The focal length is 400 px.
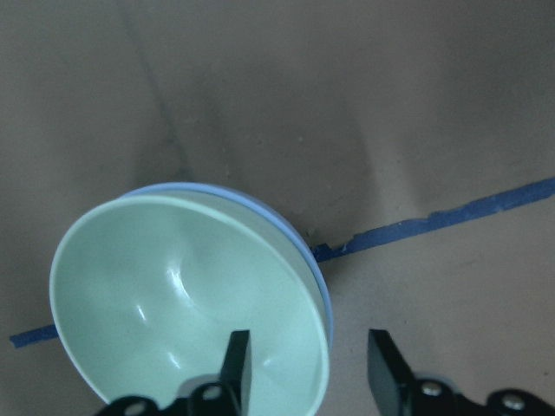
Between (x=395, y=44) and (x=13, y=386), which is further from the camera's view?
(x=13, y=386)

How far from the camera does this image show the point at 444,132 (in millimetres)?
205

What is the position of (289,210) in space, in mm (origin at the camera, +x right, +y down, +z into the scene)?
(4, 3, 227)

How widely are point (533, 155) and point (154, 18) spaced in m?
0.208

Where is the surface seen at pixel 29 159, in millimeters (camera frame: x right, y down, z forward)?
(-154, -28, 243)

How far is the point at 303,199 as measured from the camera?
0.224 metres

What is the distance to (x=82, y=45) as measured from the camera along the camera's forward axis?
22.0 centimetres

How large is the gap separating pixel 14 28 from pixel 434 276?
275 millimetres

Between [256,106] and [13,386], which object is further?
[13,386]

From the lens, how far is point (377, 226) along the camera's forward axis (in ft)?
0.728

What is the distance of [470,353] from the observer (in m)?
0.233

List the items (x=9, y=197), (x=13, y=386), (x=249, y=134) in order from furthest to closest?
(x=13, y=386), (x=9, y=197), (x=249, y=134)

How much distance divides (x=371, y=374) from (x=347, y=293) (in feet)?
0.271

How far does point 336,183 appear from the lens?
0.719 ft

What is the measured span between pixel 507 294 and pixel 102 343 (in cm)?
22.3

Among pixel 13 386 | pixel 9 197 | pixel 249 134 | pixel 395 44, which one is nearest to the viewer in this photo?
pixel 395 44

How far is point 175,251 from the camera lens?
0.228 meters

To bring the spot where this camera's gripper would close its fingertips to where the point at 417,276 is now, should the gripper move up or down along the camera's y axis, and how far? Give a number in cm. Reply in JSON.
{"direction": "up", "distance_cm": 2.0}

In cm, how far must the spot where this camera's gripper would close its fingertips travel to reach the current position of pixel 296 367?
5.3

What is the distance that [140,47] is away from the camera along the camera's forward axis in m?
0.216

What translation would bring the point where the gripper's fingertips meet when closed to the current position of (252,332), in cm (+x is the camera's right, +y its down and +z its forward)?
(-2.8, 1.4, 7.3)

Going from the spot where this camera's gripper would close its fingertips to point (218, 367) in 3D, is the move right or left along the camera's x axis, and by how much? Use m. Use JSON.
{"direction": "left", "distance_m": 0.048}

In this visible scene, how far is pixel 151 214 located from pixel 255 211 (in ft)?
0.202

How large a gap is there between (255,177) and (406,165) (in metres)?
0.082

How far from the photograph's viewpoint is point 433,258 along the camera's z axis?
0.222 meters

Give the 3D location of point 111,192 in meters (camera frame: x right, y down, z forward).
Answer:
(-0.103, -0.007, 0.241)

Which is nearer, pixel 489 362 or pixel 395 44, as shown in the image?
pixel 395 44
